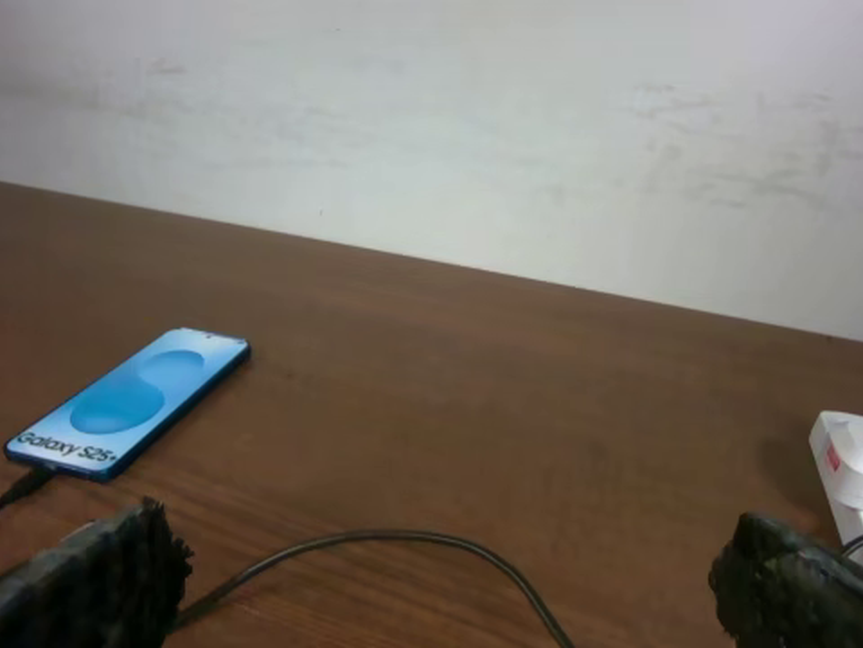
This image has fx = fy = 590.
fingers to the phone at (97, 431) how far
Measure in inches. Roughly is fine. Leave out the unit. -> 14
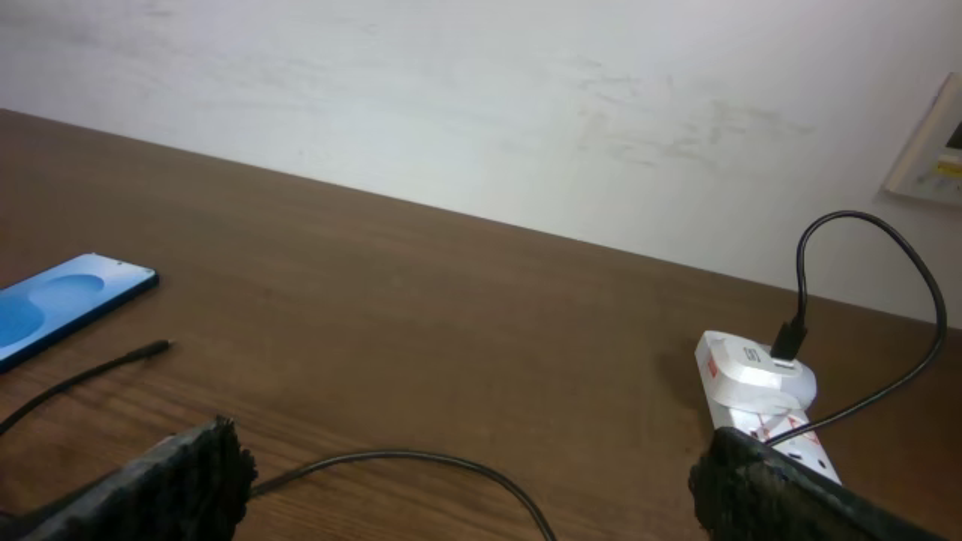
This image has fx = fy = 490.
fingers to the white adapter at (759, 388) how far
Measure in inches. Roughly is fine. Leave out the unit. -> 12
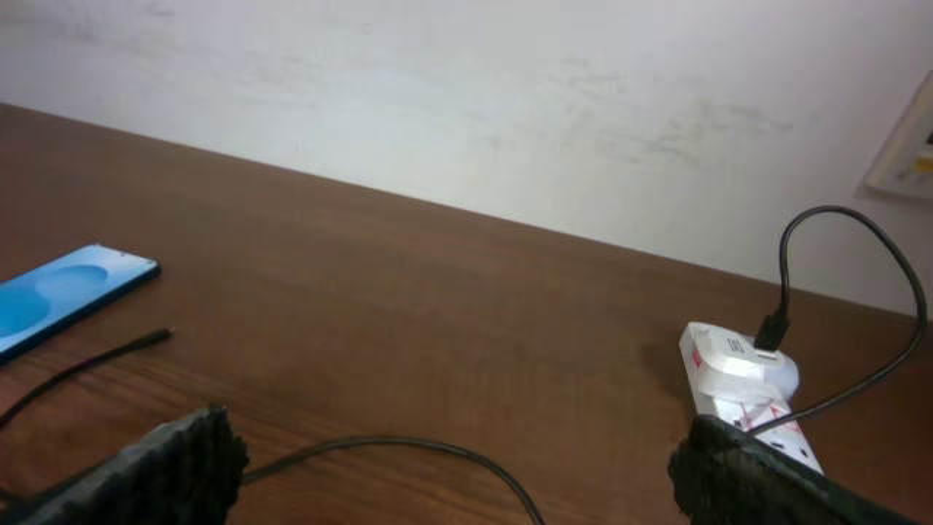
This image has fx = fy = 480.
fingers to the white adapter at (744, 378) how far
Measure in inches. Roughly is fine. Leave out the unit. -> 12
